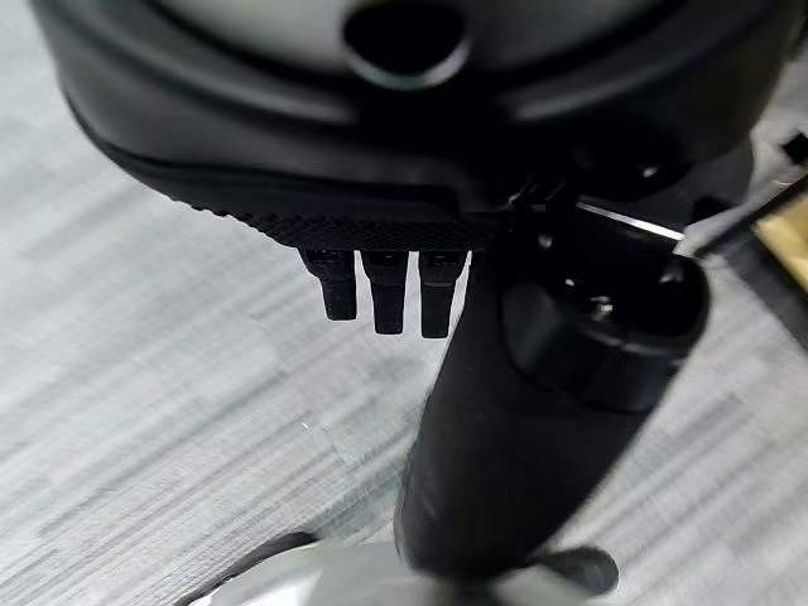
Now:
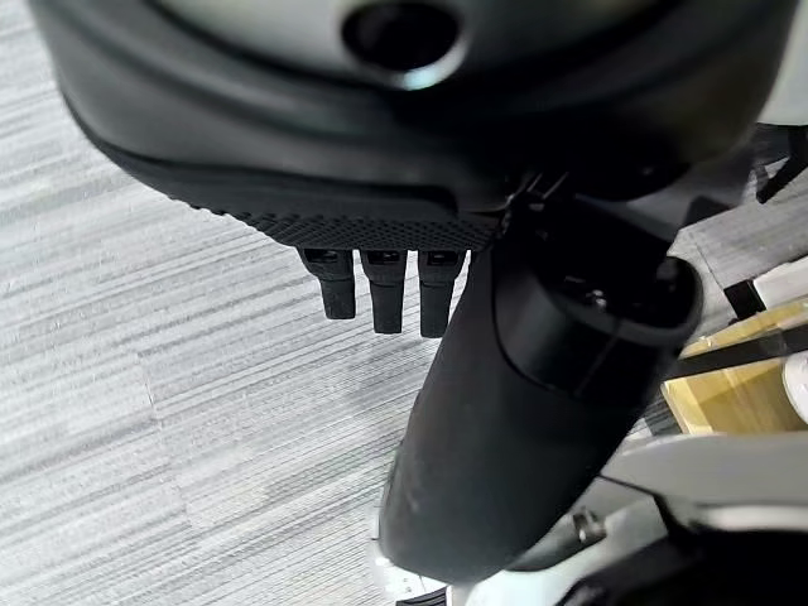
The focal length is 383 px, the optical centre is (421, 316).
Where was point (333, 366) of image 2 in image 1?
hidden
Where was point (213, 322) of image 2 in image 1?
hidden
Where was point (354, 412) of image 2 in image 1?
hidden
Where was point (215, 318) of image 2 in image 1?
hidden
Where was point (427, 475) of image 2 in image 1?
on the gripper
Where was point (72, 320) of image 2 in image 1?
[186, 301]
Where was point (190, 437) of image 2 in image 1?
[323, 383]
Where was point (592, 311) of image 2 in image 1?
on the gripper
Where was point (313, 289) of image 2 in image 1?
hidden
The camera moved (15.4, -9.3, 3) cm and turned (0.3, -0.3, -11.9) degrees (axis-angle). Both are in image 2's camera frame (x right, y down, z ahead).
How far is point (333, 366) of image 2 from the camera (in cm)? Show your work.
In image 1: hidden, so can't triangulate
Estimated depth ≈ 54.4 cm
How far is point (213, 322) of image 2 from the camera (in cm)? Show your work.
In image 1: hidden, so can't triangulate
Estimated depth ≈ 54.2 cm
